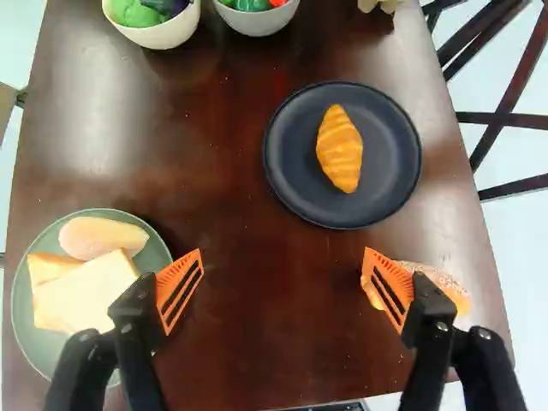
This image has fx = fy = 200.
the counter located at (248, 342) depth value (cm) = 29.8
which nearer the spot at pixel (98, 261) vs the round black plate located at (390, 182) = spot at pixel (98, 261)
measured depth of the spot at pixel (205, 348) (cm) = 29.7
